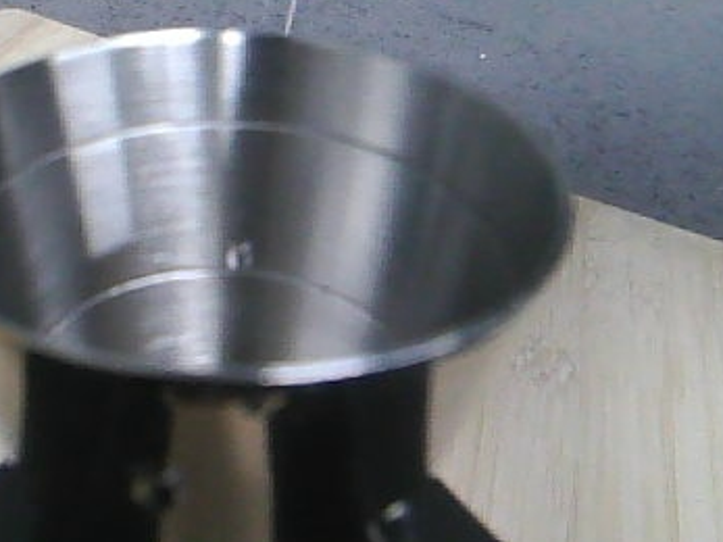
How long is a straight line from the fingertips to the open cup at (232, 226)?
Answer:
26 millimeters
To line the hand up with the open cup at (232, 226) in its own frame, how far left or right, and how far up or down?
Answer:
right 3 millimeters and up 24 millimeters
